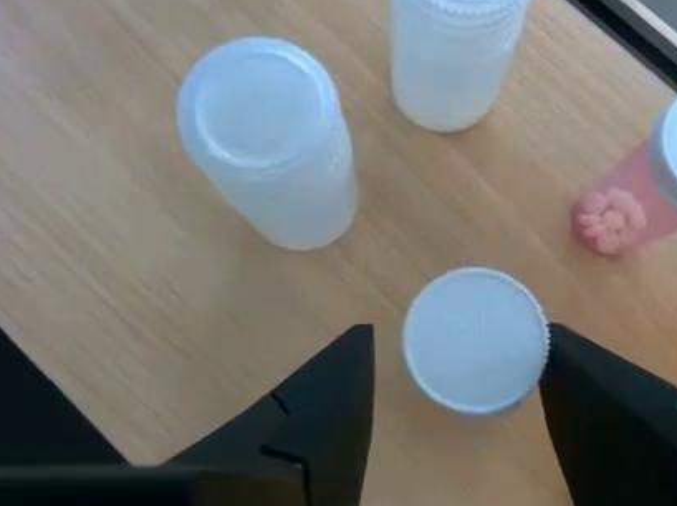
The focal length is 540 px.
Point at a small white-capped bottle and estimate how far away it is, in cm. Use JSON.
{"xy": [264, 133], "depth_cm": 11.3}
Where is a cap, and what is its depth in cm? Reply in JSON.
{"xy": [474, 331], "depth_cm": 9.4}
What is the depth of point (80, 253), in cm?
16.2
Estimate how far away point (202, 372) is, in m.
0.157
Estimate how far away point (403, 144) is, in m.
0.173
